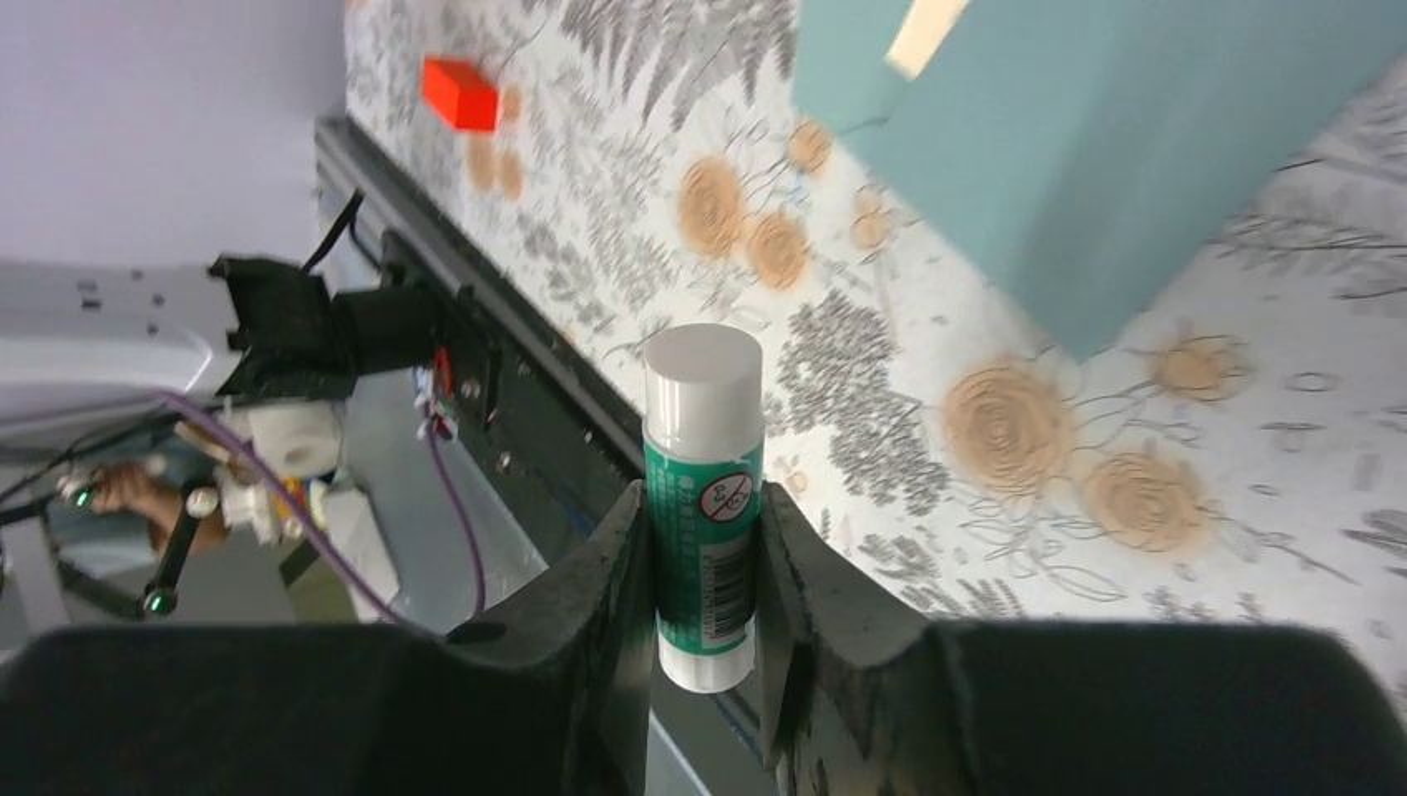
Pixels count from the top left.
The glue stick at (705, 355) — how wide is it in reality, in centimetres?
1.8
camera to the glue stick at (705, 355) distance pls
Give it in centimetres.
10.7
